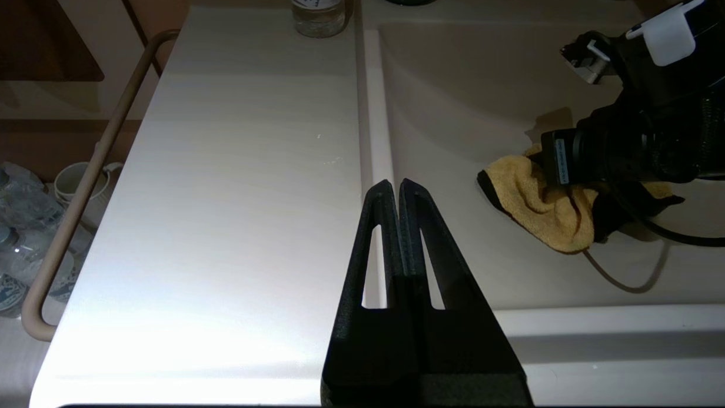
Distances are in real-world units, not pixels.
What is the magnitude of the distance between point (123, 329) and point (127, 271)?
46mm

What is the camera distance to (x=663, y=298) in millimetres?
354

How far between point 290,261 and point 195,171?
0.415 ft

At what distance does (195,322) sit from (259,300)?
0.045 metres

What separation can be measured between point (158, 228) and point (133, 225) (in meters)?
0.021

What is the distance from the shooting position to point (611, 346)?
231mm

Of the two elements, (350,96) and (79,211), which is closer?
(79,211)

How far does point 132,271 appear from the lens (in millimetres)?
280

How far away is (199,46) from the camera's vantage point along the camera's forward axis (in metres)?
0.446

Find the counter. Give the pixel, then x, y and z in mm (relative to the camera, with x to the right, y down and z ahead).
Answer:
(232, 186), at (-114, -15, 332)

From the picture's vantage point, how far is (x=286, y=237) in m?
0.306

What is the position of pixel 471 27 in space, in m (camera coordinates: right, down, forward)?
(0.119, -0.194, 0.417)

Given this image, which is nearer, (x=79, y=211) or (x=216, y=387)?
(x=216, y=387)

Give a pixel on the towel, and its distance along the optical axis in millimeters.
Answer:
(541, 198), 375 millimeters

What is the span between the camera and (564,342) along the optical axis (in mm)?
224

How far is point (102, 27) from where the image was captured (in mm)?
508

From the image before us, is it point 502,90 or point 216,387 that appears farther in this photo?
point 502,90

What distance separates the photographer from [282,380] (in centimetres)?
24.0

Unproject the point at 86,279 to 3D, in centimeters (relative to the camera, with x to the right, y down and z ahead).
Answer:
(-20.3, 5.6, 27.4)
